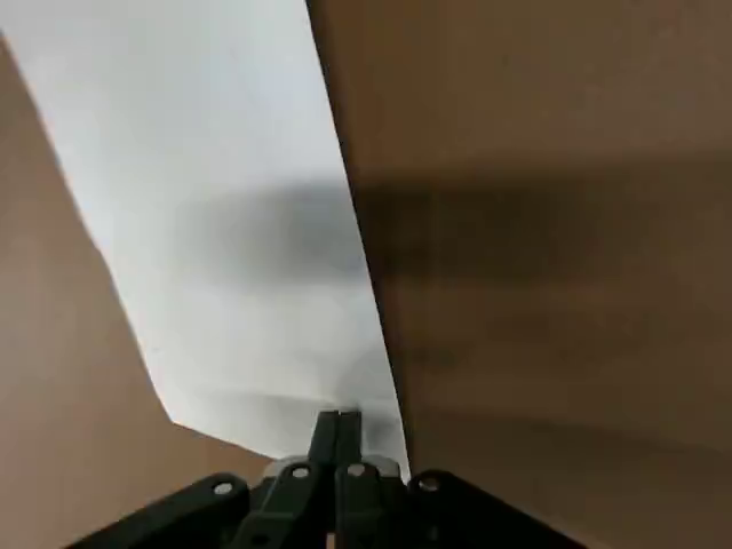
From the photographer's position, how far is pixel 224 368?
0.598 feet

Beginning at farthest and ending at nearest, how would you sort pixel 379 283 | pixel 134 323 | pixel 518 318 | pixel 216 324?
pixel 134 323, pixel 216 324, pixel 379 283, pixel 518 318

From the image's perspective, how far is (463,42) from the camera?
104 mm

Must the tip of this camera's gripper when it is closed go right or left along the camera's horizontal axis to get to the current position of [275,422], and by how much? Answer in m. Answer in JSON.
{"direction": "left", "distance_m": 0.028}

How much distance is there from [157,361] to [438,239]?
6.11 inches

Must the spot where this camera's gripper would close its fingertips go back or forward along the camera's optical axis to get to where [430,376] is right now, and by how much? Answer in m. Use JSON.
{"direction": "back", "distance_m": 0.020}

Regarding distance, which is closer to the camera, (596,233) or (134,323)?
(596,233)

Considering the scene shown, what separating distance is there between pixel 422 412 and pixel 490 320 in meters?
0.04

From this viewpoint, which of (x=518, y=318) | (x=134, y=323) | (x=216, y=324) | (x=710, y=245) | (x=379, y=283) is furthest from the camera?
(x=134, y=323)

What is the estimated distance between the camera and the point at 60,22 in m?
0.17

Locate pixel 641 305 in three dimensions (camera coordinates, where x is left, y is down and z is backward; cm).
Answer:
(-6.1, 0.7, -9.9)

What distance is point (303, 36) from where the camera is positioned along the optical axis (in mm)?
120

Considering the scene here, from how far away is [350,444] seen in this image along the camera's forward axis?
0.12 metres

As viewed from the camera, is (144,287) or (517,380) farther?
(144,287)

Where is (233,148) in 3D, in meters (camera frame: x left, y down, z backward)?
(0.043, -0.042, -0.143)

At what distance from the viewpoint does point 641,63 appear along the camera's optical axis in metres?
0.09

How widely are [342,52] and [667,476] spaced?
0.14 metres

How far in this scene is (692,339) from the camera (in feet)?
0.31

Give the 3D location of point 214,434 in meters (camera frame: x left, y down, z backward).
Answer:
(0.070, 0.072, -0.202)

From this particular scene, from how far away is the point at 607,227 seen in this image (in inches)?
3.87

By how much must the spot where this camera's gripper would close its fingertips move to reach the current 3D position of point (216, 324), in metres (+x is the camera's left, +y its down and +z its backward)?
(0.051, -0.036, -0.020)

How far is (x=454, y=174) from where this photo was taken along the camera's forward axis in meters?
0.11

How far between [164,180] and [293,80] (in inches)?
2.78

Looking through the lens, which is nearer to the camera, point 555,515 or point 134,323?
point 555,515

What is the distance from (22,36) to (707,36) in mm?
238

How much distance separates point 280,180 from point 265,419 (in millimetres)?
98

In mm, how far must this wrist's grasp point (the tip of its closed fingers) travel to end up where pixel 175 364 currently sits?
91
